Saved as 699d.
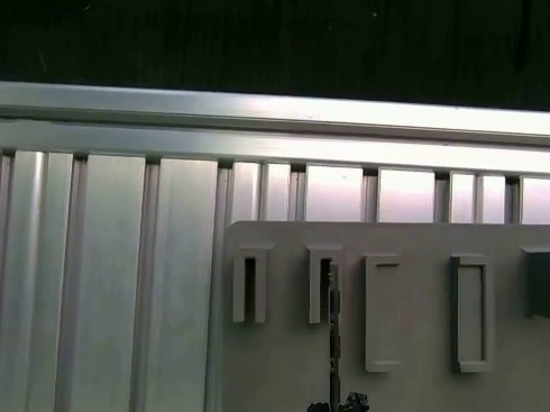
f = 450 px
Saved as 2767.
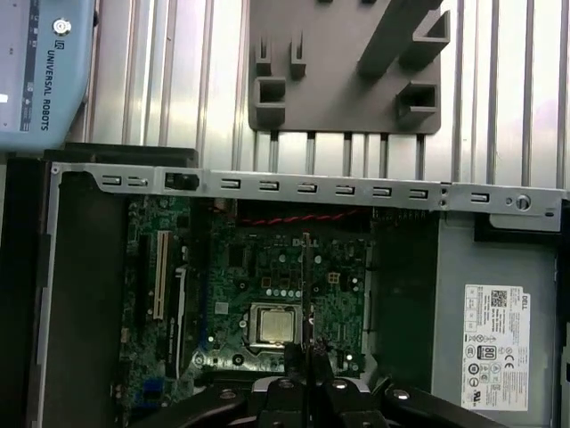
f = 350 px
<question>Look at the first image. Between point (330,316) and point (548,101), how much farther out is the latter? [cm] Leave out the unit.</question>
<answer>88.2</answer>
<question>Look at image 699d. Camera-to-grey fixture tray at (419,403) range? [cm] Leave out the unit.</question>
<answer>21.9</answer>
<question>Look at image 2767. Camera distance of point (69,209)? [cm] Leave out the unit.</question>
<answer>23.3</answer>
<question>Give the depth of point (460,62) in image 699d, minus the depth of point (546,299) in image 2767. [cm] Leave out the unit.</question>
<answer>84.0</answer>
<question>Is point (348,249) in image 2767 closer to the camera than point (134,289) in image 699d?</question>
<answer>no</answer>
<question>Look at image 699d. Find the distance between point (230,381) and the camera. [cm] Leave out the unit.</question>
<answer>22.5</answer>
